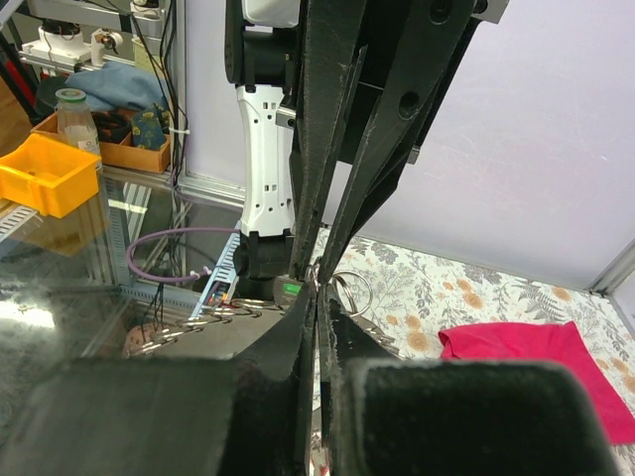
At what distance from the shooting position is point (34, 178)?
635 millimetres

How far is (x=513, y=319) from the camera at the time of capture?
0.743 metres

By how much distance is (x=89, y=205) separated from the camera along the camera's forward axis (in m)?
0.729

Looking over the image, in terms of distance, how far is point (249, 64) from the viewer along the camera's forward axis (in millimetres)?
459

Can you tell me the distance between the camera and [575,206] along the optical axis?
0.809 m

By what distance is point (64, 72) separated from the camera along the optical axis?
3.770ft

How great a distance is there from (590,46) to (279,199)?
0.575 meters

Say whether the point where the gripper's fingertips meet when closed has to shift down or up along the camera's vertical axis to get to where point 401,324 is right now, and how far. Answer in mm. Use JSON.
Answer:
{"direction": "down", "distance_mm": 124}

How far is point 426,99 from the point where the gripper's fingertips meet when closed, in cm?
8.6

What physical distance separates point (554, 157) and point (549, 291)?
0.288m

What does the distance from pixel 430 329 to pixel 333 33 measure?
2.016 feet

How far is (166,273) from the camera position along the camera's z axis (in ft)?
2.138

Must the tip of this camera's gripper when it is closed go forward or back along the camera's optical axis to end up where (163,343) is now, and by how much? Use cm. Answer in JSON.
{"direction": "forward", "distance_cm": 37.9}

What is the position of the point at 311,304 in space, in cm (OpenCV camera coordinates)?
(-0.3, 1.9, 11.9)

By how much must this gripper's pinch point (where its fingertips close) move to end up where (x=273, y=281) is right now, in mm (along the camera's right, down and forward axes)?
(-74, 42, 460)

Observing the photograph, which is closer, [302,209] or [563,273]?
[302,209]

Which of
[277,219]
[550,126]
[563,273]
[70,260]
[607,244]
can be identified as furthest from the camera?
[563,273]

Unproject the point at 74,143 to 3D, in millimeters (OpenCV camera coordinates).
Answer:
(-467, -188, 729)

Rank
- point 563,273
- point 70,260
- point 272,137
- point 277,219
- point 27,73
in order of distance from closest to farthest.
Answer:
point 272,137, point 277,219, point 70,260, point 563,273, point 27,73

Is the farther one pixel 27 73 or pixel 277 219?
pixel 27 73

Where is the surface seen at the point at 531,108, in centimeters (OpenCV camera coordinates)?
(38.4, -24.5, 70.3)

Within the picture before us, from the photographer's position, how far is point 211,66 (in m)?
0.724

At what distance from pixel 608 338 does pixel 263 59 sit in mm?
816

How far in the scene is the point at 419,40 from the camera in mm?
137

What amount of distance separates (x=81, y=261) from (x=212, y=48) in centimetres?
43.7

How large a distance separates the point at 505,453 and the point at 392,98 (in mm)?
137
